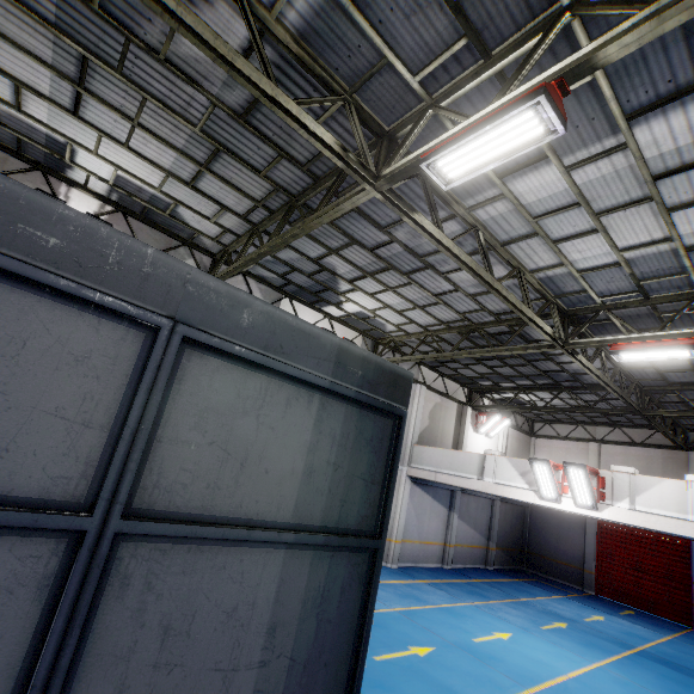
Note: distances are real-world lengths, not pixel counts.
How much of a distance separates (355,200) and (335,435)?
5.05 meters

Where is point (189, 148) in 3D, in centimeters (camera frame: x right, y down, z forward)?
(-331, -413, 803)

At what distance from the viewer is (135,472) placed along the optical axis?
1884mm

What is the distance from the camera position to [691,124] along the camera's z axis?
5.57 meters

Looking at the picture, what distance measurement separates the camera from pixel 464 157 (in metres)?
5.04

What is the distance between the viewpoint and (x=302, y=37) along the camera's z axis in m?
5.48

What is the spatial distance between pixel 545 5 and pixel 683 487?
11.7 m

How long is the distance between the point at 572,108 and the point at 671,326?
8.22 metres

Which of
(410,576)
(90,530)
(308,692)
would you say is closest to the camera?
(90,530)

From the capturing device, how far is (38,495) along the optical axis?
1.67 metres

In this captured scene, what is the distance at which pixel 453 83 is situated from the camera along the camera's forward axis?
18.5 feet

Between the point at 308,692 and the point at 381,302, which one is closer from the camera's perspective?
the point at 308,692

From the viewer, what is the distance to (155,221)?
1117 centimetres

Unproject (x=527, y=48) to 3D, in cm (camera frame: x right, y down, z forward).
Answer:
(223, -370, 491)

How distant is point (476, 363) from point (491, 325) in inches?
188

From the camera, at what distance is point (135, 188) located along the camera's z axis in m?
9.78

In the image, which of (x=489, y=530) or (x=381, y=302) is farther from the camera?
(x=489, y=530)

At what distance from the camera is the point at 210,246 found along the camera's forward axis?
1195cm

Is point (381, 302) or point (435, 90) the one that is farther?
point (381, 302)

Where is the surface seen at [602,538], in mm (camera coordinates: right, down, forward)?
(13903, 10445, 20893)

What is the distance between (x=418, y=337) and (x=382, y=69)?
10425mm

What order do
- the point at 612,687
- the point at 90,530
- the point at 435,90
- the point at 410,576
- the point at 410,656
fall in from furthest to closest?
the point at 410,576 → the point at 612,687 → the point at 410,656 → the point at 435,90 → the point at 90,530

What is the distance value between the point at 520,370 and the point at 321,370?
16252mm
